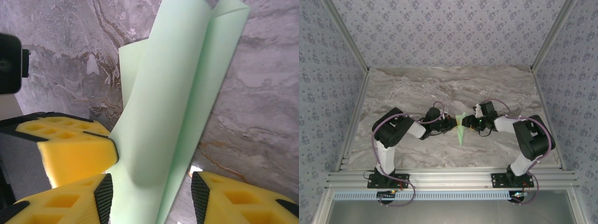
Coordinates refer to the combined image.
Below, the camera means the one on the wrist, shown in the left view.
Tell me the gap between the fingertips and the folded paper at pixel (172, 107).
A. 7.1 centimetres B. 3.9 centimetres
B
